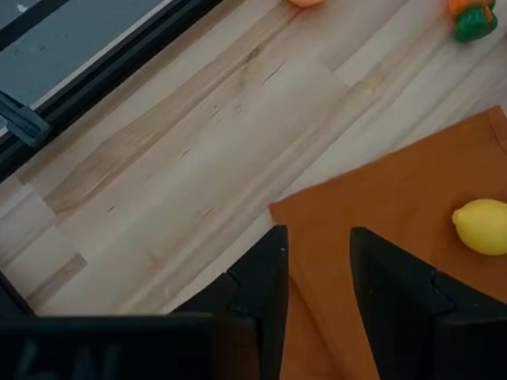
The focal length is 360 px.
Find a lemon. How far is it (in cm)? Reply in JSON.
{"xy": [490, 226], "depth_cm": 27.3}
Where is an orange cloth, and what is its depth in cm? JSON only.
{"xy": [395, 197], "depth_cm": 30.8}
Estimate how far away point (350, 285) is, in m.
0.279
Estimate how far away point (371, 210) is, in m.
0.304
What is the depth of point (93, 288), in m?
0.292
